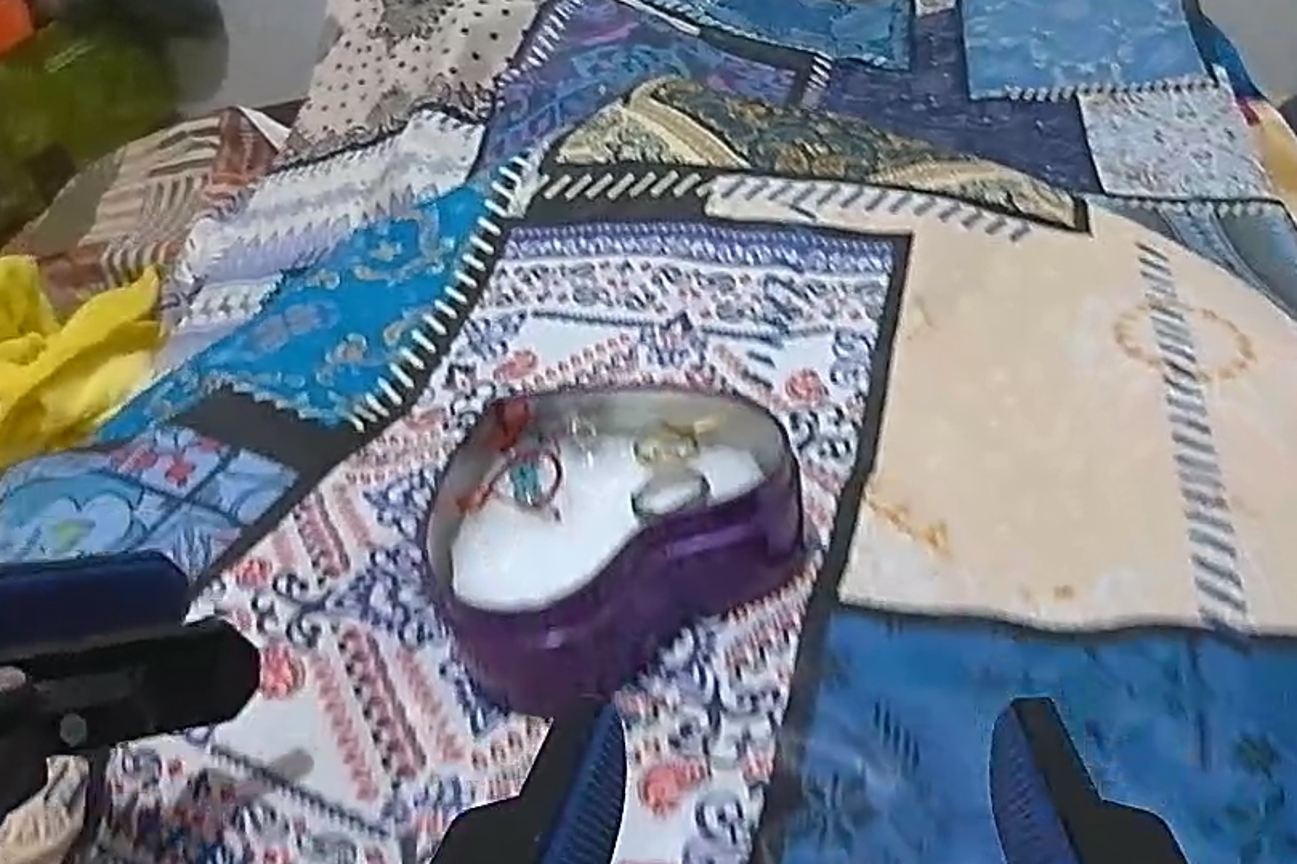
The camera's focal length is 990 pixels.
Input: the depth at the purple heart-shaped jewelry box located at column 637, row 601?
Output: Around 23.3 cm
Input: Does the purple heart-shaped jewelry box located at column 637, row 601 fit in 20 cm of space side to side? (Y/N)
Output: Y
